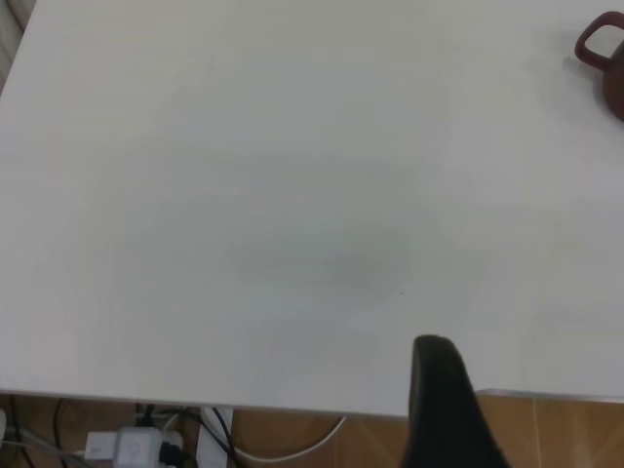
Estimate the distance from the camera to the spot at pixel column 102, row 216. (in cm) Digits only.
51.7
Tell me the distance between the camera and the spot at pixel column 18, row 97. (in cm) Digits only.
56.9
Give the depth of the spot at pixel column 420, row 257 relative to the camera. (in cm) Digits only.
50.2
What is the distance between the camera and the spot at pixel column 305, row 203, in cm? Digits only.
52.3
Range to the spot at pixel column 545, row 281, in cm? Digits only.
49.4
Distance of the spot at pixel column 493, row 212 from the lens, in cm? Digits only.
52.0
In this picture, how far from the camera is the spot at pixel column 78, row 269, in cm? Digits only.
49.6
